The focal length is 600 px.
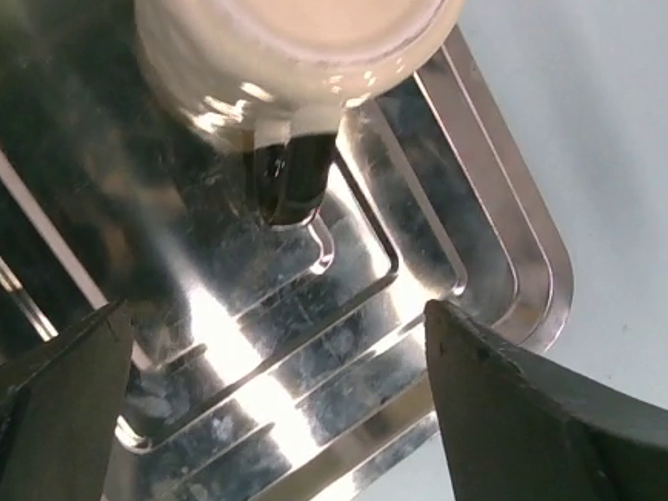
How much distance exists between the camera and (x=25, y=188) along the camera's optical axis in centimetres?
20.4

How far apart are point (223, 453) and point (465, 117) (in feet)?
0.552

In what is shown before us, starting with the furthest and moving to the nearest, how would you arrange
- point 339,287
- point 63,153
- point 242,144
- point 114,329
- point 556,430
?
point 339,287, point 242,144, point 63,153, point 114,329, point 556,430

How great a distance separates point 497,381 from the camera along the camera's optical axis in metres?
0.101

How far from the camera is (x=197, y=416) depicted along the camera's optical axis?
236mm

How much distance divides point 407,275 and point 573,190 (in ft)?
0.287

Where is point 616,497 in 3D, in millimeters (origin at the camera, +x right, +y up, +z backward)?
(30, -26, -67)

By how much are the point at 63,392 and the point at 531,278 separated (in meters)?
0.216

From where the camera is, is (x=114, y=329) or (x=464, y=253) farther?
(x=464, y=253)

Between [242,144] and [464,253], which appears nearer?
[242,144]

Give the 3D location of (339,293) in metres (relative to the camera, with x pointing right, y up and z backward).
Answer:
(0.002, -0.018, -0.248)

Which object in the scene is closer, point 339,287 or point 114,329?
point 114,329

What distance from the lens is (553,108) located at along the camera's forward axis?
0.268m

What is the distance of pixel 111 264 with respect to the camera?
0.217 m

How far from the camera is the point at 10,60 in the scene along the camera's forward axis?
19.7 centimetres

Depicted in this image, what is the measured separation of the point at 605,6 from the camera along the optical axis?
0.269 metres

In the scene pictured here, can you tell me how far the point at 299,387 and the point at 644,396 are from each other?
0.178 metres

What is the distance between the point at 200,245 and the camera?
8.95 inches

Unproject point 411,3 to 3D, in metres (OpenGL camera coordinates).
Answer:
(0.019, 0.061, -0.150)

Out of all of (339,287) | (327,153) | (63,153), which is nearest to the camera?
(327,153)

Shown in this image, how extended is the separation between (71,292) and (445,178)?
6.12 inches

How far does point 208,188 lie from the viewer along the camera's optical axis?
0.739 ft

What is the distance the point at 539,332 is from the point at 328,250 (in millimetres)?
101
